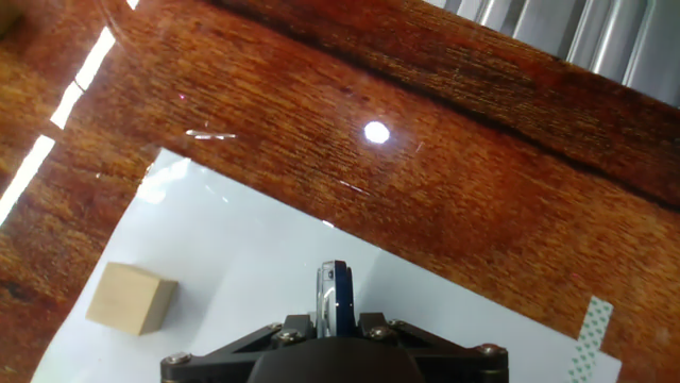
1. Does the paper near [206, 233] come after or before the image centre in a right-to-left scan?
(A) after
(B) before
(A)
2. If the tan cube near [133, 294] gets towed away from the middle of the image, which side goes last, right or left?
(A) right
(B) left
(A)
